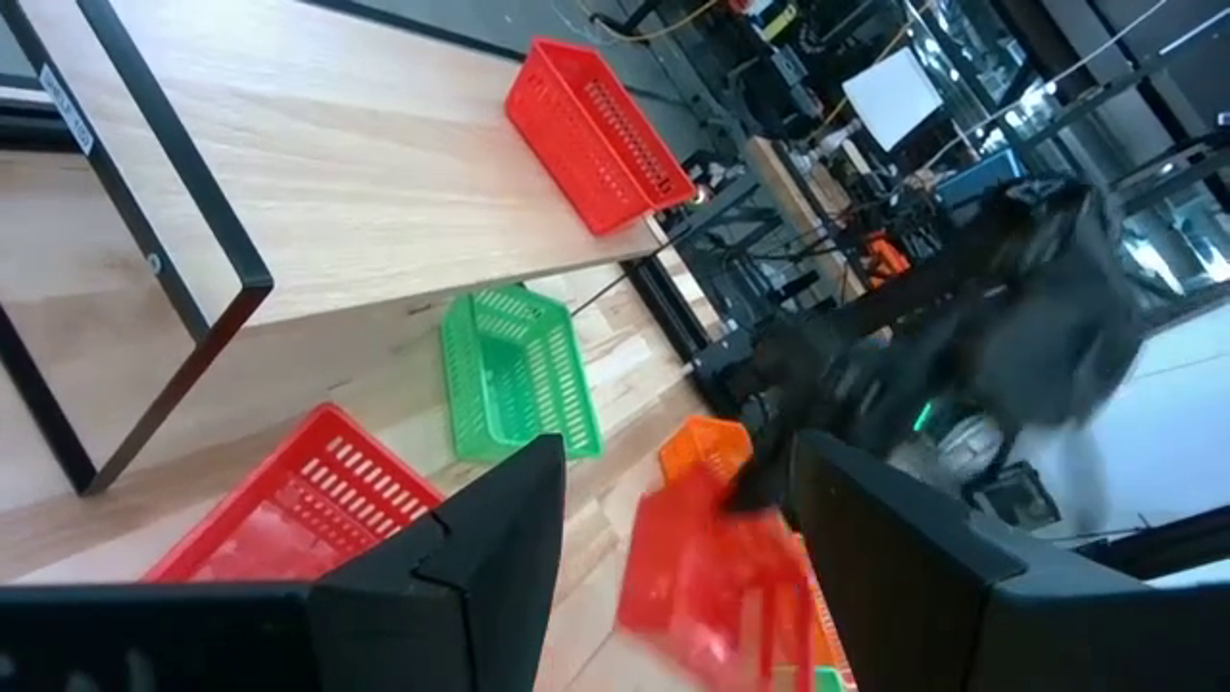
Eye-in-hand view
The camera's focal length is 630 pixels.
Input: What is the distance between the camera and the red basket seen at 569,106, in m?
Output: Approximately 0.446 metres
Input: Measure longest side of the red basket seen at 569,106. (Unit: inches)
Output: Approximately 5.6 inches
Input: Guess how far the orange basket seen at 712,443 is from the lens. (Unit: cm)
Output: Approximately 66.0 centimetres
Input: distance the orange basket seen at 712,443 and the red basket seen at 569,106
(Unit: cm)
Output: Approximately 37.1 centimetres
